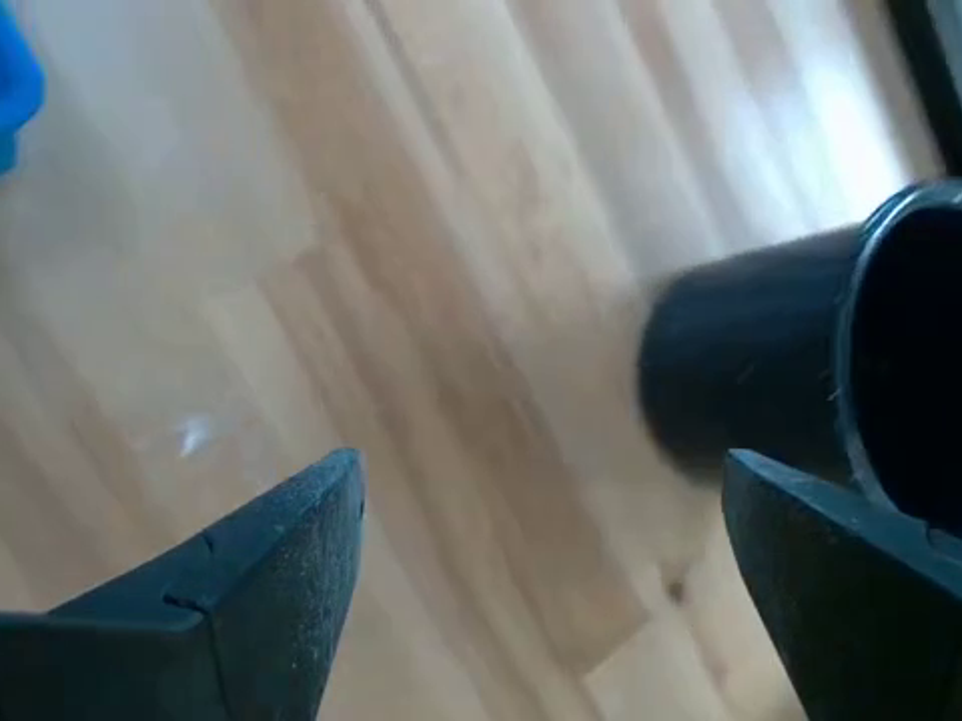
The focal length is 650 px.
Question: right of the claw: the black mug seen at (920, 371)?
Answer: Yes

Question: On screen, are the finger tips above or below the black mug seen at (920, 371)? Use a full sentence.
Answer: In the photo, the finger tips are below the black mug seen at (920, 371).

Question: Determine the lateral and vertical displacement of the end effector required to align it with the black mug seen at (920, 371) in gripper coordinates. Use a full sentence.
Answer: In the gripper's own frame, pointing the fingers straight at the black mug seen at (920, 371) calls for a shift of 13.5 centimeters right and 2.4 centimeters down.

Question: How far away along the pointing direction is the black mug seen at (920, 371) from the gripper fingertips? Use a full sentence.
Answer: Along where the gripper points, the separation between its tips and the black mug seen at (920, 371) is 11.1 centimeters.

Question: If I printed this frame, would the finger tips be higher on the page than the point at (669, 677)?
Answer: Yes.

